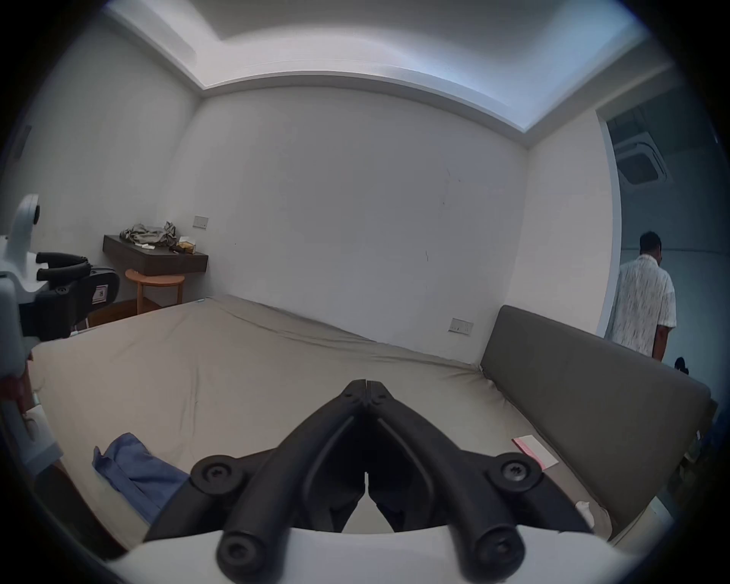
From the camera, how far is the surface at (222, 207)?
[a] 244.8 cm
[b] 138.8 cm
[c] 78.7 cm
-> [b] 138.8 cm
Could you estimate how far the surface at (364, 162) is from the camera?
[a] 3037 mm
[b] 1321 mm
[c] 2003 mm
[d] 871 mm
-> [b] 1321 mm
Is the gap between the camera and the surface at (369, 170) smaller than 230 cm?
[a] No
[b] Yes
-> [b] Yes
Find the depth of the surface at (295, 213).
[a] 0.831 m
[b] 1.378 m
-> [b] 1.378 m
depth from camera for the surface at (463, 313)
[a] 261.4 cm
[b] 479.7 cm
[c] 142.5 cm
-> [c] 142.5 cm
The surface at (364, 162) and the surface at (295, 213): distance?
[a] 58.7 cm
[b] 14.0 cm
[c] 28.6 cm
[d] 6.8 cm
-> [a] 58.7 cm
